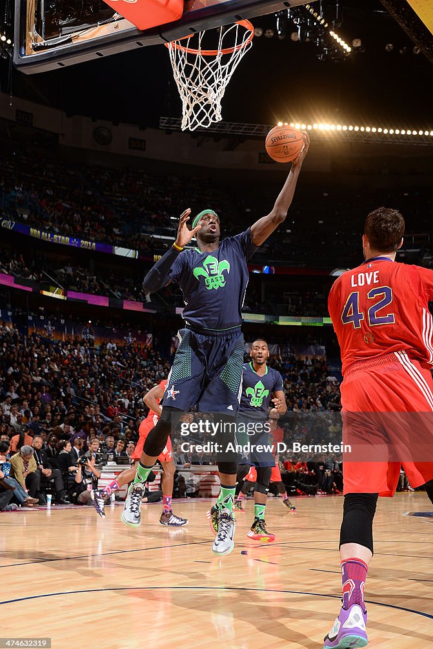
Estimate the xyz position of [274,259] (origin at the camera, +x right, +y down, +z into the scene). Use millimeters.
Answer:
(2890, -3228, 32385)

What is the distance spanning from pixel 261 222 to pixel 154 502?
10706mm

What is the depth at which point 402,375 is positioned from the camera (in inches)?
126

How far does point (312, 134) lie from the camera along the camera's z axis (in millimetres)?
31559

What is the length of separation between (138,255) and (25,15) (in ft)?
78.9

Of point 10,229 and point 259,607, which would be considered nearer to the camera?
point 259,607

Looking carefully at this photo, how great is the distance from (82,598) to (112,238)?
85.6 ft

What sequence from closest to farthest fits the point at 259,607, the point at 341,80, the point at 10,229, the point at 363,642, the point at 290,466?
the point at 363,642, the point at 259,607, the point at 290,466, the point at 10,229, the point at 341,80

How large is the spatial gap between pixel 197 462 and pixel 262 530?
11666 millimetres

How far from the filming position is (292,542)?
7.48 meters

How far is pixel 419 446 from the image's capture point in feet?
10.2

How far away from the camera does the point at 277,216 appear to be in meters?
5.10

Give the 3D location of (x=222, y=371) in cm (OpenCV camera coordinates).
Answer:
(5, 38, 524)

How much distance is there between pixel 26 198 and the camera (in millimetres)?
26562

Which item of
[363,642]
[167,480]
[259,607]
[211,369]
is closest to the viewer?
[363,642]

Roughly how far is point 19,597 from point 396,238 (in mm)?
3064

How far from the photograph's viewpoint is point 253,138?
113 ft

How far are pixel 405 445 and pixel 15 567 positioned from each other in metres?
3.50

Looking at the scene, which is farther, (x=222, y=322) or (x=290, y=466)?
(x=290, y=466)

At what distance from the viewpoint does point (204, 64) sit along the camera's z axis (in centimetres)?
824

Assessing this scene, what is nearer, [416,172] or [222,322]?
[222,322]

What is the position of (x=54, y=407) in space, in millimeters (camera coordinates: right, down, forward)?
(-4782, 2448, 19196)

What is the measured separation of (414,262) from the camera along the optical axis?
1183 inches
